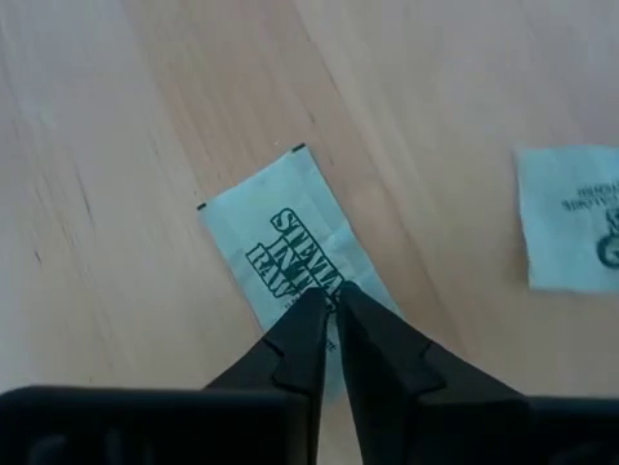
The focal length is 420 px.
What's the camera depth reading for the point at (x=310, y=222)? 4.2 inches
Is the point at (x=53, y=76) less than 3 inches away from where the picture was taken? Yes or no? No
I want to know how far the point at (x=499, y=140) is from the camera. 3.9 inches
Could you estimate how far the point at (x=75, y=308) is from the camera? 4.5 inches
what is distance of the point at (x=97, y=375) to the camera 4.5 inches
